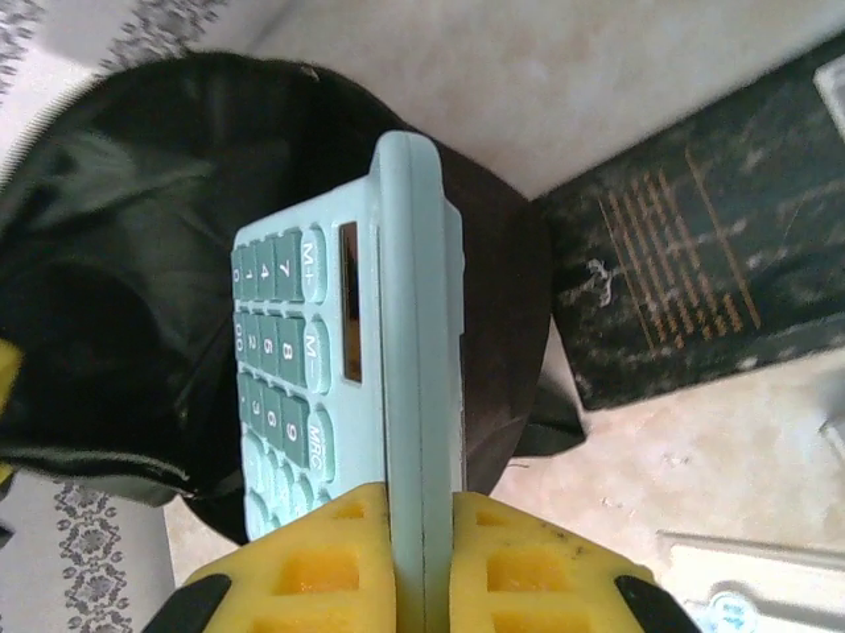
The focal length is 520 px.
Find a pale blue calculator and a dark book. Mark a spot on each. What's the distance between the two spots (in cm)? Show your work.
Pale blue calculator: pixel (396, 330), depth: about 7.4 cm
Dark book: pixel (687, 277), depth: about 28.6 cm
Offset in the image plane: about 15.2 cm
Depth offset = 28.6 - 7.4 = 21.2 cm
Total distance = sqrt(offset in the image plane^2 + depth offset^2) = sqrt(15.2^2 + 21.2^2) = 26.1 cm
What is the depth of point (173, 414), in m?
0.284
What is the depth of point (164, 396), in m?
0.279
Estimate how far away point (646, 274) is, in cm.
29.9
